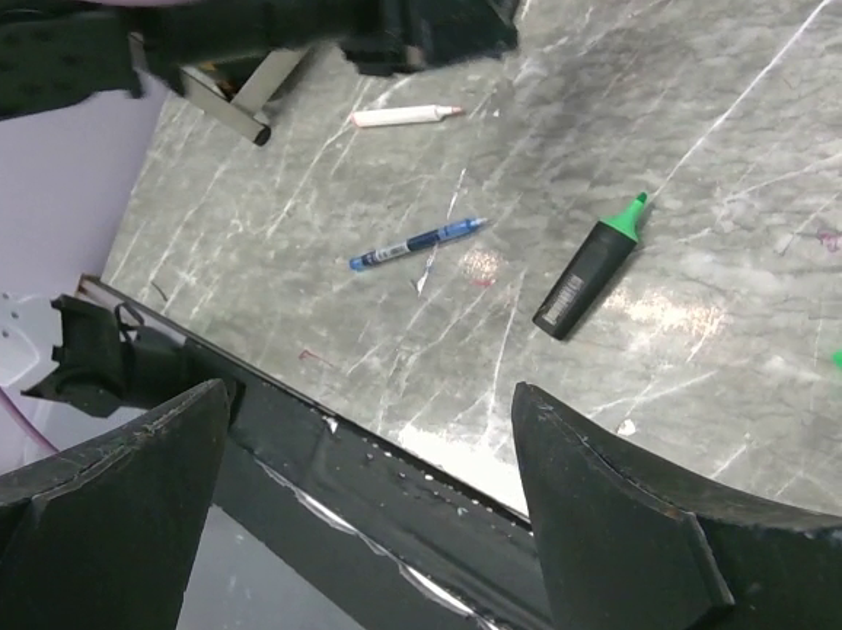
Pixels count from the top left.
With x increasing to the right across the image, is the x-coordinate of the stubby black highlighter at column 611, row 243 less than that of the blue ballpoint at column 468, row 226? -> no
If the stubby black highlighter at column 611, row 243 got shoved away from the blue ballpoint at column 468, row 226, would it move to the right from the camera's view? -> yes
